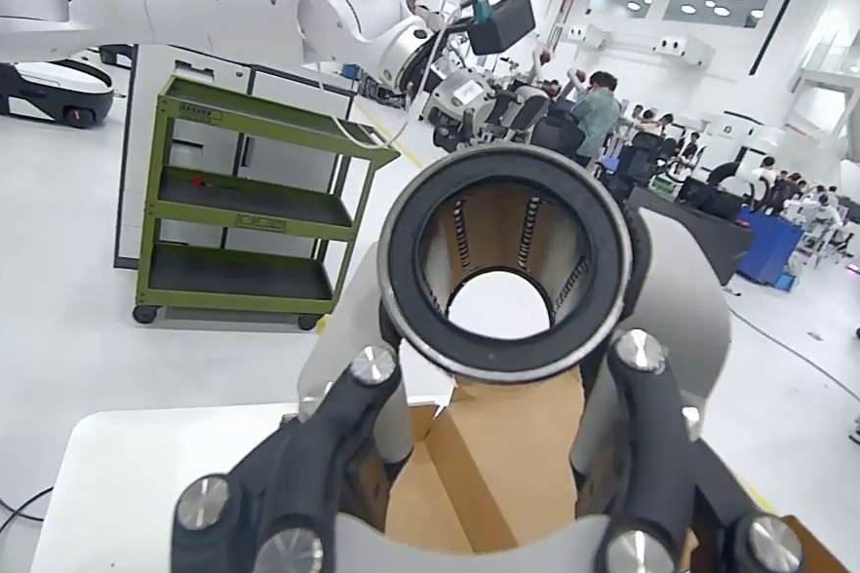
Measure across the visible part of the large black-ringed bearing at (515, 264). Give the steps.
Physical span ≈ 5.0 cm
Edges: (380, 239), (626, 286)
Apparent span = √((626 - 380)² + (286 - 239)²) = 250 px
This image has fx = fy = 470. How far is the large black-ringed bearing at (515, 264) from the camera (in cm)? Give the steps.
Distance = focal length × physical span / apparent span = 470 × 5.0 / 250 = 9.4 cm
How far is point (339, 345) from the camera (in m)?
0.094
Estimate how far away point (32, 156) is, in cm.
224.7
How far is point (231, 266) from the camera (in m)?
1.718
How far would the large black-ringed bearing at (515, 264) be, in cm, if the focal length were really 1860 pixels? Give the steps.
Distance = focal length × physical span / apparent span = 1860 × 5.0 / 250 = 37.2 cm
